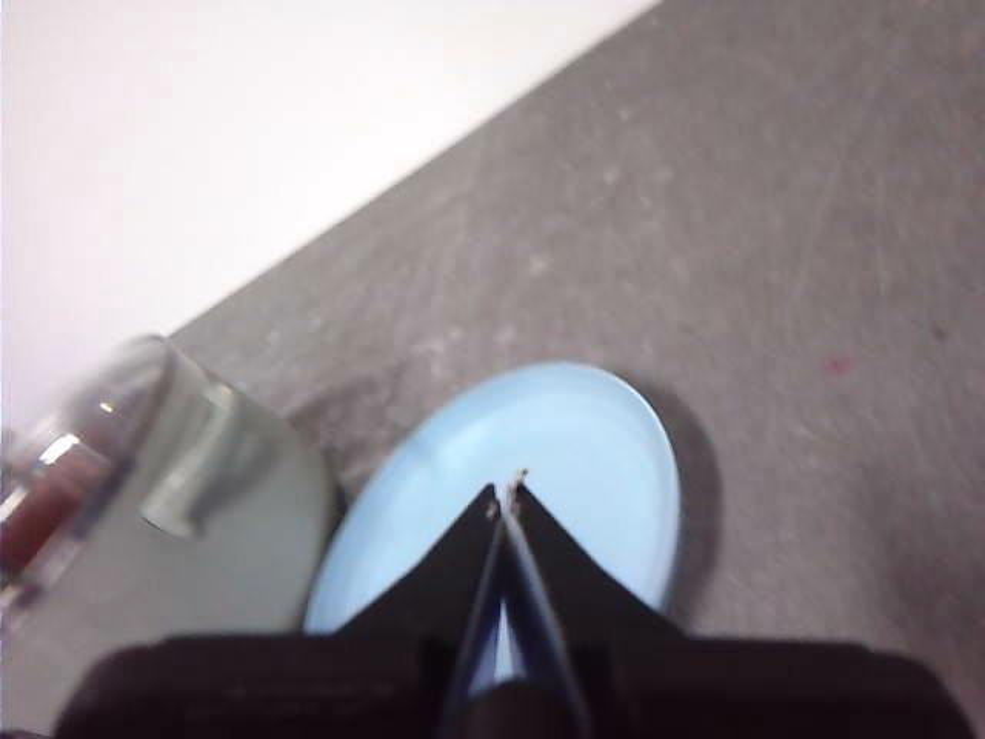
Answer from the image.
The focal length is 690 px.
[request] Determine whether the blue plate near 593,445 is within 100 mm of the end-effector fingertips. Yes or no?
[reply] no
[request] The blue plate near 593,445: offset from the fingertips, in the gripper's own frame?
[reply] 42 mm to the right, then 81 mm down, then 177 mm forward
